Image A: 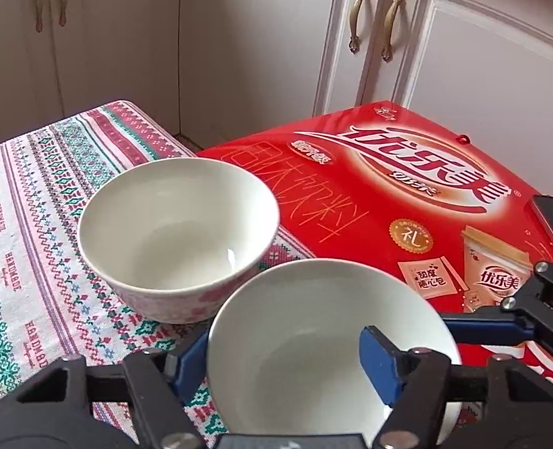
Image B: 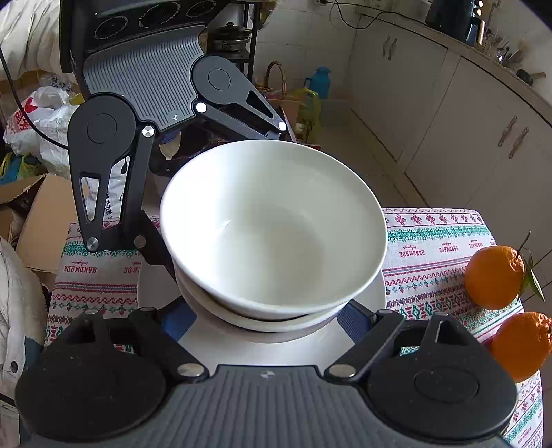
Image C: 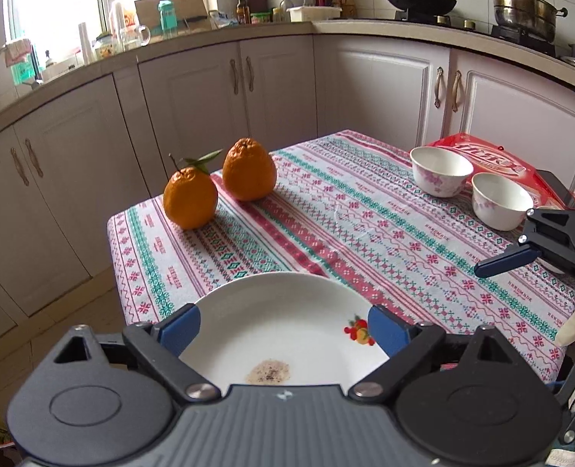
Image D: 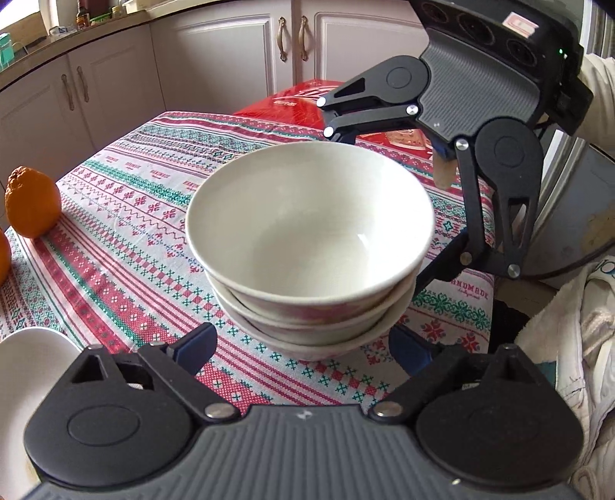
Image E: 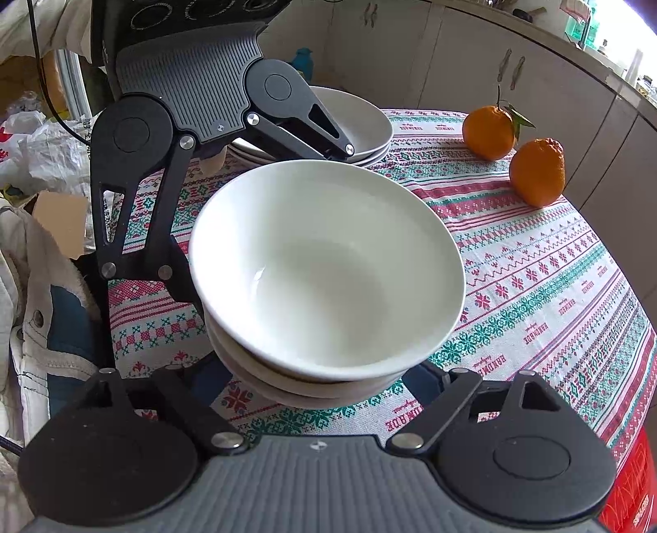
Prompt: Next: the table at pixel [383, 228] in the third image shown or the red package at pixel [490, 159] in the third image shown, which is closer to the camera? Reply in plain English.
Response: For the table at pixel [383, 228] in the third image shown versus the red package at pixel [490, 159] in the third image shown, closer to the camera is the table.

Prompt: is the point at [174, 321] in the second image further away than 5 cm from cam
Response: yep

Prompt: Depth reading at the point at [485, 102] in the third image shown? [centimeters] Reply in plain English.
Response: The distance from the camera to the point at [485, 102] in the third image shown is 65.0 cm.

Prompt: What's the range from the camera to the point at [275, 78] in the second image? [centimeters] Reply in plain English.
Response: The camera is separated from the point at [275, 78] in the second image by 141.0 cm.

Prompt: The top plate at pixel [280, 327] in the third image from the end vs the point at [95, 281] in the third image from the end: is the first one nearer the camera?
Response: yep

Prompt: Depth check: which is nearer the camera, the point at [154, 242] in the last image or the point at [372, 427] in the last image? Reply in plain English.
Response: Between the point at [154, 242] in the last image and the point at [372, 427] in the last image, the one closer to the camera is the point at [154, 242] in the last image.

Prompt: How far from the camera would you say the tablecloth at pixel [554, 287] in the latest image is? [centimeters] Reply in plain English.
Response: From where the picture was taken, the tablecloth at pixel [554, 287] in the latest image is about 24.9 cm away.

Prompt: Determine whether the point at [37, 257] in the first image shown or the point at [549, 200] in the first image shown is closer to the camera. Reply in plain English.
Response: Checking the point at [37, 257] in the first image shown against the point at [549, 200] in the first image shown, the one with less depth is the point at [37, 257] in the first image shown.

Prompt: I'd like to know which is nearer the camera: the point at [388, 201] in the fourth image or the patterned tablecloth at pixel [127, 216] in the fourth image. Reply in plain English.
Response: Comparing the point at [388, 201] in the fourth image and the patterned tablecloth at pixel [127, 216] in the fourth image, the smaller distance from the camera belongs to the point at [388, 201] in the fourth image.

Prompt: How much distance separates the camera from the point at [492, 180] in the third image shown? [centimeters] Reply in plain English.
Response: The distance between the camera and the point at [492, 180] in the third image shown comes out to 37.0 cm.

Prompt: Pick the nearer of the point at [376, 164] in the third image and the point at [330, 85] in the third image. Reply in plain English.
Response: Weighing the point at [376, 164] in the third image against the point at [330, 85] in the third image for camera distance, the nearer is the point at [376, 164] in the third image.

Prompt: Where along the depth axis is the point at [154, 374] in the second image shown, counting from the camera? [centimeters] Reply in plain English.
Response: From the lens, the point at [154, 374] in the second image shown is about 5.1 cm away.

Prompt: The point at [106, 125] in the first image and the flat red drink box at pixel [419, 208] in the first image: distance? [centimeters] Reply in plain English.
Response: Between the point at [106, 125] in the first image and the flat red drink box at pixel [419, 208] in the first image, the distance is 33.4 cm.

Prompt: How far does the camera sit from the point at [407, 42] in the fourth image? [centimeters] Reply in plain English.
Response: The distance between the camera and the point at [407, 42] in the fourth image comes out to 53.8 cm.

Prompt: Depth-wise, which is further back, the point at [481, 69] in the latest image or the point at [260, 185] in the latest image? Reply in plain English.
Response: Of the point at [481, 69] in the latest image and the point at [260, 185] in the latest image, the one sitting further away is the point at [481, 69] in the latest image.

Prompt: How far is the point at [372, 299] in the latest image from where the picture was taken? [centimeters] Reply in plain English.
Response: The depth of the point at [372, 299] in the latest image is 14.4 cm.

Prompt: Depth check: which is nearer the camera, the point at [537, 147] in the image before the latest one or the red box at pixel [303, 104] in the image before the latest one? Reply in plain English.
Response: Of the point at [537, 147] in the image before the latest one and the red box at pixel [303, 104] in the image before the latest one, the one in front from the camera's view is the point at [537, 147] in the image before the latest one.

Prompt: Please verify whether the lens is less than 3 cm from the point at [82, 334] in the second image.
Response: nope

